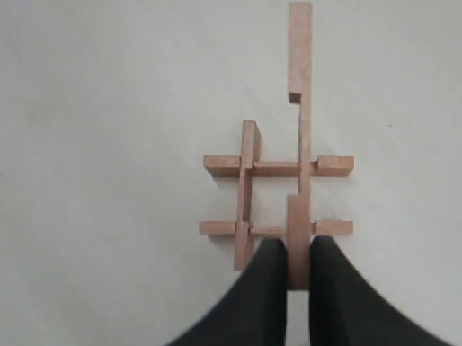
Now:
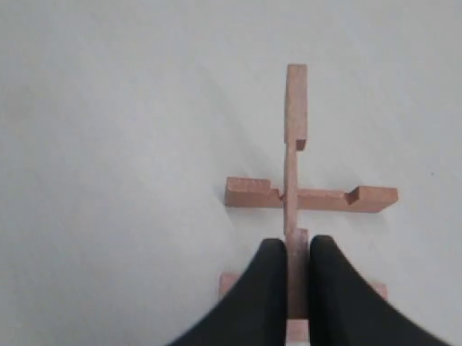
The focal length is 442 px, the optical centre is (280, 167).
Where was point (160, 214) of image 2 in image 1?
[151, 189]
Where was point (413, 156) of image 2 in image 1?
[372, 113]
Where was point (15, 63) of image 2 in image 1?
[25, 79]
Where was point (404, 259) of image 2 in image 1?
[363, 207]
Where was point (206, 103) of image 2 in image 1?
[181, 90]
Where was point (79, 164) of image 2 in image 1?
[84, 156]
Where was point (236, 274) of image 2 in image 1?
[217, 232]
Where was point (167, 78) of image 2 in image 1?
[146, 73]
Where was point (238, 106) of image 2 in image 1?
[209, 89]
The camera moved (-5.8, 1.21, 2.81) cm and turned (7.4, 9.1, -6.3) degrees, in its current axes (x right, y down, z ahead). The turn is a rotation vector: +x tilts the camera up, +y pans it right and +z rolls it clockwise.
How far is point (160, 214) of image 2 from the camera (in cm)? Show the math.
In image 1: (151, 189)
Lens distortion: small
Corrected for the turn = (151, 189) rotated by (-7.4, -9.1, 6.3) degrees = (63, 231)
Parallax in x = 63 − 160 = -97 px
Pixels from centre = 63 − 280 = -217 px
Depth = (focal length × move right − pixels from centre × move ahead) / parallax = (442 × (-5.8) − (-217) × 2.81) / (-97) = (-2563.6 − (-609.77)) / (-97) = -1953.83 / (-97) = 20.1 cm
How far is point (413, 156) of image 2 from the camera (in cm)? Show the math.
In image 1: (372, 113)
Lens distortion: small
Corrected for the turn = (372, 113) rotated by (-7.4, -9.1, 6.3) degrees = (302, 177)
Parallax in x = 302 − 413 = -111 px
Pixels from centre = 302 − 280 = 22 px
Depth = (focal length × move right − pixels from centre × move ahead) / parallax = (442 × (-5.8) − 22 × 2.81) / (-111) = (-2563.6 − 61.82) / (-111) = -2625.42 / (-111) = 23.7 cm
